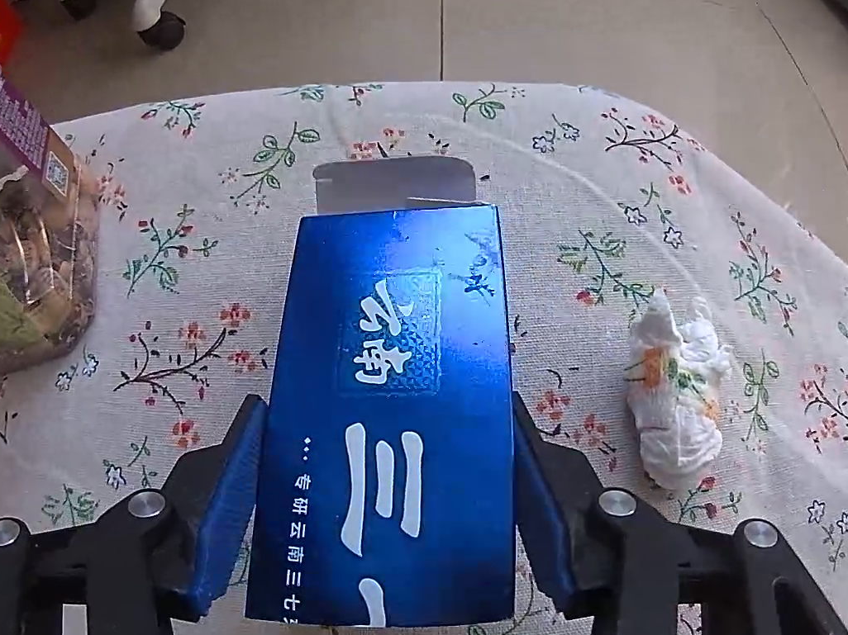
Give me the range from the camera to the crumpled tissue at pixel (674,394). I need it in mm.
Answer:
125 millimeters
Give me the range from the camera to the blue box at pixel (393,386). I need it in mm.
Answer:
109 millimeters
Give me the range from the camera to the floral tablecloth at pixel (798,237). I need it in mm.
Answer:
186 millimeters
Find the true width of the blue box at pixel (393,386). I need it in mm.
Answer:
53 millimeters
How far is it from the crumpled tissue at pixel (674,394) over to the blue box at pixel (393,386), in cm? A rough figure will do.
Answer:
8 centimeters
